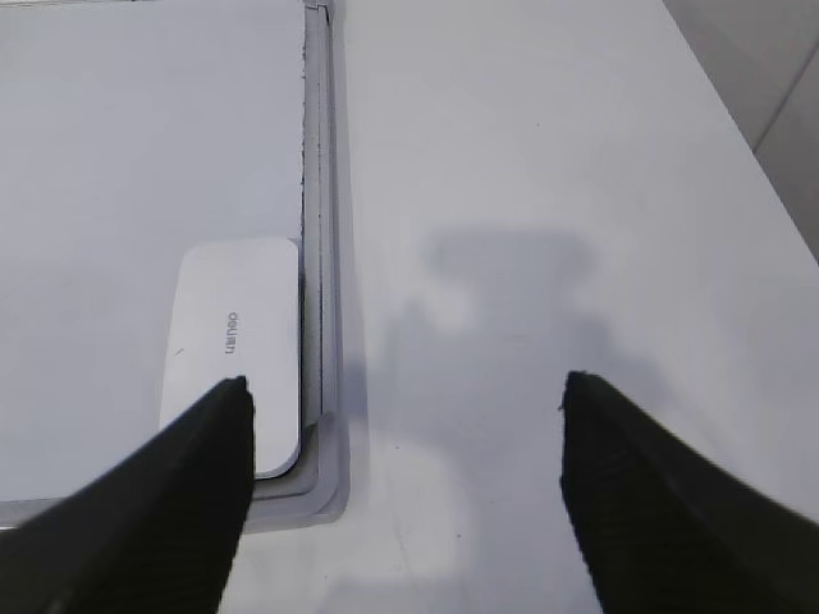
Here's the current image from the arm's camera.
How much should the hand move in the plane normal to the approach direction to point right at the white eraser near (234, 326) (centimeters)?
Left by 7.9 cm and down by 7.1 cm.

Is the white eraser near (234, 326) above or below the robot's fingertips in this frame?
Above.

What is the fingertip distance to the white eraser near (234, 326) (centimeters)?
20.0 cm.

